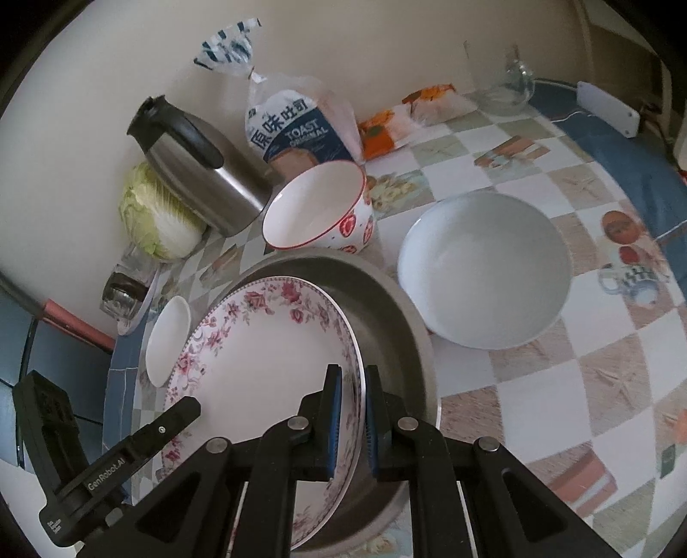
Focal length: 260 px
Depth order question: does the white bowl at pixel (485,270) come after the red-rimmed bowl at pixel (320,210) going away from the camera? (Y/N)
N.

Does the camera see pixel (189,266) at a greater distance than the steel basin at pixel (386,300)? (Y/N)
Y.

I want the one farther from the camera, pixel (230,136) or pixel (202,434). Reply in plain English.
Pixel (230,136) is more distant.

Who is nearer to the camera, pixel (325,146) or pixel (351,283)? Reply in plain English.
Pixel (351,283), by the look of it.

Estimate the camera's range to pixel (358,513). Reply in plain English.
Close to 11.1 cm.

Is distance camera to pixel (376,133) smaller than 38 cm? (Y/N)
Y.

